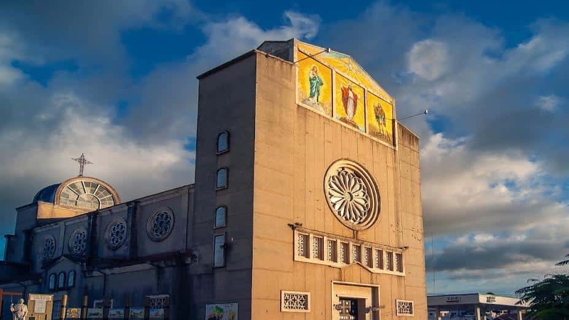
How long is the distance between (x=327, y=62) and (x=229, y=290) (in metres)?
18.4

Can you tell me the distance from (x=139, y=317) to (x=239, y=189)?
39.0 ft

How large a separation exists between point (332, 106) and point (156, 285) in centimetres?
1762

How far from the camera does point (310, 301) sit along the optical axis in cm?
3642

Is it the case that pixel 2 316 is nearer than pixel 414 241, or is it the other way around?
pixel 414 241

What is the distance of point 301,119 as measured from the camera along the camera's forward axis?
39457mm

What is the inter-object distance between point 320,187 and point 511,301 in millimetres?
45723

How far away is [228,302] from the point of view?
112ft

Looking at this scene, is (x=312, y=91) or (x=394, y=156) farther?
(x=394, y=156)

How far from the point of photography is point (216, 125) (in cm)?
3849

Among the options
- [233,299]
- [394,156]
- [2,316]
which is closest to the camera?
[233,299]

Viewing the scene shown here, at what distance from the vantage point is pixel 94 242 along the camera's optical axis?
52.6 metres

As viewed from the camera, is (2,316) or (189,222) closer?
(189,222)

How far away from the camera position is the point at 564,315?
49.0 feet

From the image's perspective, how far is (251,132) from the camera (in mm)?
36120

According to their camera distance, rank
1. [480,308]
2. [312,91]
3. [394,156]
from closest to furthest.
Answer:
[312,91], [394,156], [480,308]

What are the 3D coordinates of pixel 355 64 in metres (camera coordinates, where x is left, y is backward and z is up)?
(-5.69, -46.23, 7.70)

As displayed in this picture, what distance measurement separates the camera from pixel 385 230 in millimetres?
45121

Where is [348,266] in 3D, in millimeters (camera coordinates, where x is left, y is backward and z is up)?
(-4481, -40103, -7427)

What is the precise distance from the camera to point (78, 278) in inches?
1905

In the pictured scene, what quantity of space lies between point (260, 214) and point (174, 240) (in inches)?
428

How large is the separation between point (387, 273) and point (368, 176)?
761cm

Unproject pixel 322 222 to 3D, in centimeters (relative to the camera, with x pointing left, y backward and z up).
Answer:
(-262, -3921, -423)
